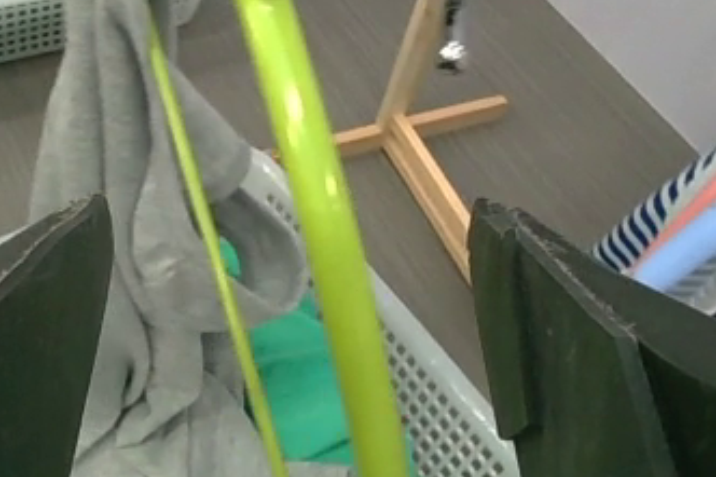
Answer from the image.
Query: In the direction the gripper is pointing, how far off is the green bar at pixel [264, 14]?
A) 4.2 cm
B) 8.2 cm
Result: A)
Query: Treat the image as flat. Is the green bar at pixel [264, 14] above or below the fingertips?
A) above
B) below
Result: A)
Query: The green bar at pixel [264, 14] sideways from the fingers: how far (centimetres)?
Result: left: 0.6 cm
